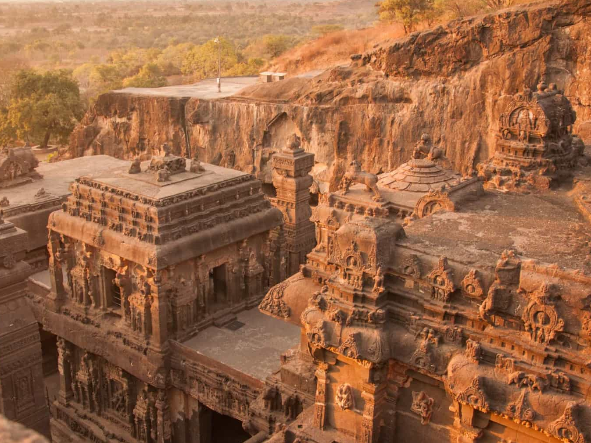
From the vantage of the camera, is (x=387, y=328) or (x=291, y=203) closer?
(x=387, y=328)

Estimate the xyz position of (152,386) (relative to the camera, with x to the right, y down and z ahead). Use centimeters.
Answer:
(-375, 432, 1760)

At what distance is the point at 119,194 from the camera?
58.5 ft

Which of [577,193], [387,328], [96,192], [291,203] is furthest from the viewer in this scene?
[291,203]

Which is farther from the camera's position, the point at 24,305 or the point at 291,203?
the point at 291,203

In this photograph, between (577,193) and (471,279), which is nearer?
(471,279)

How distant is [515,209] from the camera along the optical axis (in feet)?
43.3

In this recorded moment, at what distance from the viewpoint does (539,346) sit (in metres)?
9.17

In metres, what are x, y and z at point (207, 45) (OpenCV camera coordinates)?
(-9.27, -18.51, 71.90)

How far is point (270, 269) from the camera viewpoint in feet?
68.3

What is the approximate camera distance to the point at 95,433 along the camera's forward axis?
62.6 ft

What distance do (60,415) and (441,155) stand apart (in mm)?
13475

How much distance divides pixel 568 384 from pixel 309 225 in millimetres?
14111

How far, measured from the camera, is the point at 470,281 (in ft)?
32.1

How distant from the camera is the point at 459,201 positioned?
13.4 metres

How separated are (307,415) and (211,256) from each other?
7316 millimetres

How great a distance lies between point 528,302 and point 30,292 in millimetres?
16353

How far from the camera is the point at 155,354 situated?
56.3 feet

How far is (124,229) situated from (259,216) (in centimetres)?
396

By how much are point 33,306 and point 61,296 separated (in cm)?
133

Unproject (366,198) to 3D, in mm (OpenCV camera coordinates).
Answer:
(1763, -558, 16817)

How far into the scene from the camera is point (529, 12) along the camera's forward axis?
96.2 feet

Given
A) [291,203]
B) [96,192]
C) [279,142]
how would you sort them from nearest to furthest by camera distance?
[96,192], [291,203], [279,142]
